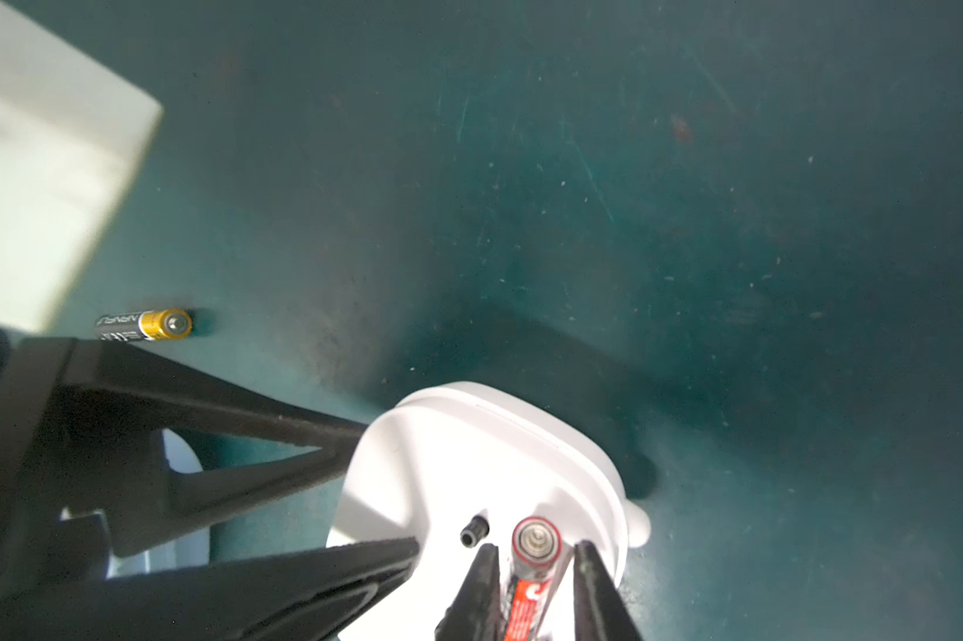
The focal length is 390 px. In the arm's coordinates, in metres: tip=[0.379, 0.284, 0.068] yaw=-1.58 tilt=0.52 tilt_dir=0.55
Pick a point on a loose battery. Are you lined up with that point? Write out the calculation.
Loose battery: at (146, 326)
Spot straight below the gripper: (535, 550)
Offset right in the picture: about -0.217 m
Offset up in the picture: about 0.055 m
Picture right, in the arm's axes = (cos(yaw), sin(yaw)) = (cos(-1.58), sin(-1.58)) = (-0.009, -1.000)
Picture up, in the arm's axes = (-sin(yaw), cos(yaw)) = (1.000, -0.009)
Move = offset right * picture right + offset up * picture up = -0.217 * (-0.009, -1.000) + 0.055 * (1.000, -0.009) = (0.057, 0.217) m
New position = tip + move = (0.379, 0.284) + (0.057, 0.217) = (0.436, 0.501) m
Distance to move = sqrt(0.057^2 + 0.217^2) = 0.224 m
Lined up (within 0.02 m)? 0.224 >= 0.02, so no
